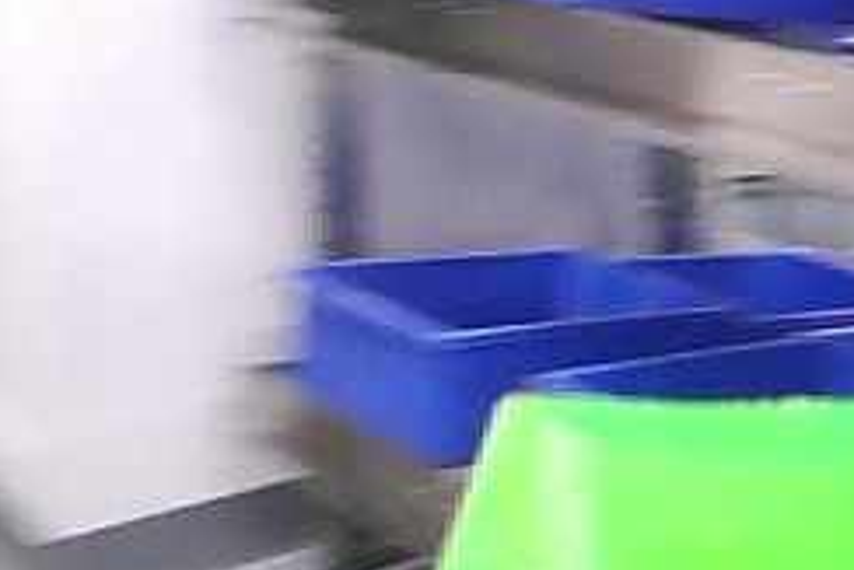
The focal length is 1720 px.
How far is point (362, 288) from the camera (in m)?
2.100
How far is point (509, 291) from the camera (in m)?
2.283
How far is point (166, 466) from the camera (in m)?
2.329
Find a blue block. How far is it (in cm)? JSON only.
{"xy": [414, 347], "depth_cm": 190.4}
